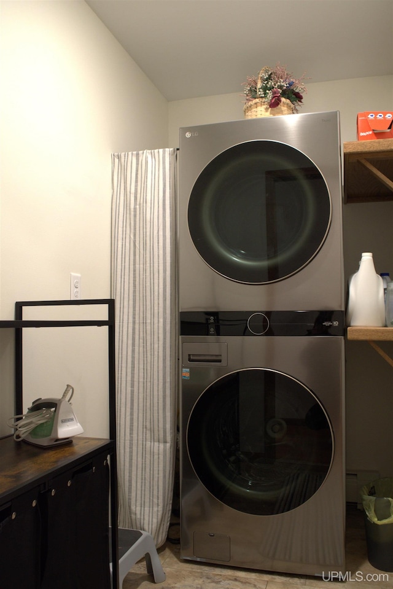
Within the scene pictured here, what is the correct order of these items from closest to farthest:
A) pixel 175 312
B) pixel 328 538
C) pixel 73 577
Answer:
1. pixel 73 577
2. pixel 328 538
3. pixel 175 312

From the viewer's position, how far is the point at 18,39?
5.05ft

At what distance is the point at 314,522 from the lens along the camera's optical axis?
70.7 inches

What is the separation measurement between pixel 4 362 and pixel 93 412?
2.07 feet

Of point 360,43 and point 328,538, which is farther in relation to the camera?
point 360,43

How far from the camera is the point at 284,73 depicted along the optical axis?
2.12 metres

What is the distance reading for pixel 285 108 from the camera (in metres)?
2.06

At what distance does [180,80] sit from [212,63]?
0.26 m

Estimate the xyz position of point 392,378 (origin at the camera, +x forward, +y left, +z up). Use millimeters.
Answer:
(2568, -1087, -468)

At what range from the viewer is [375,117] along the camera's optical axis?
6.14 ft

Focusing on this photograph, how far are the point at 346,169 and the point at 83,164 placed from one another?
1.14 meters

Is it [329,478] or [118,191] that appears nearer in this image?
[329,478]

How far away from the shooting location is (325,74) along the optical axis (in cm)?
264

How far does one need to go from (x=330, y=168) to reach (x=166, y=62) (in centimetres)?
123

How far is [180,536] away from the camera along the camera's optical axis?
76.5 inches

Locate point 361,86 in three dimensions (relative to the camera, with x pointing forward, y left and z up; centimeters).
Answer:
(268, -96, 120)

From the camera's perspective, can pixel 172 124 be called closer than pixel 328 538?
No

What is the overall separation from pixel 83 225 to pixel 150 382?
750 millimetres

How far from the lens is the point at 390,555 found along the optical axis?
1856 mm

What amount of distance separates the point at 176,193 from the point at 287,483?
1393 mm

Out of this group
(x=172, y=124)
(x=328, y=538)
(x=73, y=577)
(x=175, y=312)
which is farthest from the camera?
(x=172, y=124)

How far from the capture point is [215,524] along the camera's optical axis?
1903 millimetres

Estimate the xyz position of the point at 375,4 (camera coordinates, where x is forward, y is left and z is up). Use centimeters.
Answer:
(204, -79, 128)
